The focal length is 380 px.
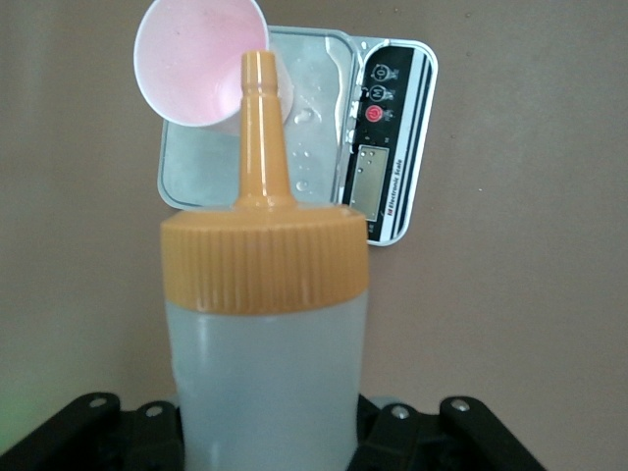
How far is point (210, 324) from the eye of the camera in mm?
74

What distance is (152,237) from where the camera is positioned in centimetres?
35.0

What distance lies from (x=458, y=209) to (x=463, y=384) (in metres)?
0.140

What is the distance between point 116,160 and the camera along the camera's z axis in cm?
35.0

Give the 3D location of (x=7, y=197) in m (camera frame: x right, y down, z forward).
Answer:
(-0.313, -0.040, 0.381)

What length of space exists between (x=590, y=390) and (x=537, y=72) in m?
0.238

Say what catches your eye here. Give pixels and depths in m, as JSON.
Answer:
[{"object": "pink cup", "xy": [200, 60], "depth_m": 0.237}, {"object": "sauce bottle", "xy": [268, 363], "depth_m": 0.075}]

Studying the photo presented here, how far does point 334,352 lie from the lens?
0.896ft

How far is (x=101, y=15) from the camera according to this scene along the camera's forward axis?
0.338 meters

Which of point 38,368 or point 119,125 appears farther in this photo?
point 38,368

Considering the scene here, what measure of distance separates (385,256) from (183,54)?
20.1 cm

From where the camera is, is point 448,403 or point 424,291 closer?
point 448,403

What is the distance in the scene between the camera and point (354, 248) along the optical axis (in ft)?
0.821

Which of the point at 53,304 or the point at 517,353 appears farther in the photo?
the point at 53,304

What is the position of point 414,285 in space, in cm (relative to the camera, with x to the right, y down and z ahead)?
(7.8, 3.8, 30.3)

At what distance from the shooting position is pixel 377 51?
270 millimetres

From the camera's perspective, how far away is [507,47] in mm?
271

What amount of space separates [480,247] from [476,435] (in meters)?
0.221
